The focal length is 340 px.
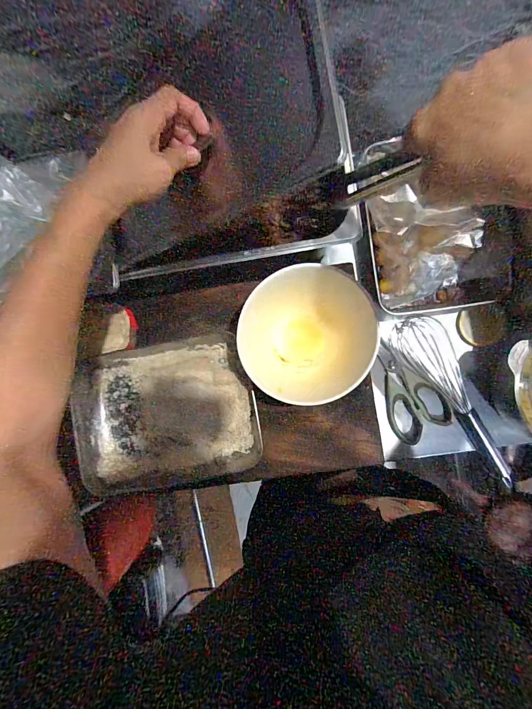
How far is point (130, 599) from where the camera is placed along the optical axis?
40.4cm

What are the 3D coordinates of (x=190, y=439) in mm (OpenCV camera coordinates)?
(-107, 126, 494)

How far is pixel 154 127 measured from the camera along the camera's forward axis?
12.55 inches

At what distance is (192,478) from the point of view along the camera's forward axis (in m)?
0.489

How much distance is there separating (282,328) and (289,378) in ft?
0.254

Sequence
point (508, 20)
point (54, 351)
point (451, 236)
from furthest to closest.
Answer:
1. point (451, 236)
2. point (508, 20)
3. point (54, 351)

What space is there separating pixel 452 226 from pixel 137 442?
557mm

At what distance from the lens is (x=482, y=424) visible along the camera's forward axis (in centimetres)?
48.8

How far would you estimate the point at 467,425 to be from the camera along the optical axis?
1.601 ft

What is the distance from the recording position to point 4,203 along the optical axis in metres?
0.414

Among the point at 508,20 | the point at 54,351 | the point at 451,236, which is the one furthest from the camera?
the point at 451,236

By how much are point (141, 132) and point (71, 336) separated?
18.3 centimetres

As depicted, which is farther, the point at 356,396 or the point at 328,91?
the point at 356,396

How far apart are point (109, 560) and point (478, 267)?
65.2 cm

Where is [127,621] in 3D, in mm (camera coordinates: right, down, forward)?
(-157, 308, 384)

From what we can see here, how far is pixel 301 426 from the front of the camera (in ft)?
1.618

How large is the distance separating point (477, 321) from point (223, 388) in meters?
0.399

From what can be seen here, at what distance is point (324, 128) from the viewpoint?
0.408m

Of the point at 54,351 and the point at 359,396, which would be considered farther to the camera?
the point at 359,396

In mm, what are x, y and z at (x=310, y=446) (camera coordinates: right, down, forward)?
(68, 138, 489)

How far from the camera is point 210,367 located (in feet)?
1.647

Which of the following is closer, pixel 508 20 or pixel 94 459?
pixel 508 20

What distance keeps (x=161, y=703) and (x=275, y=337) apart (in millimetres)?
443
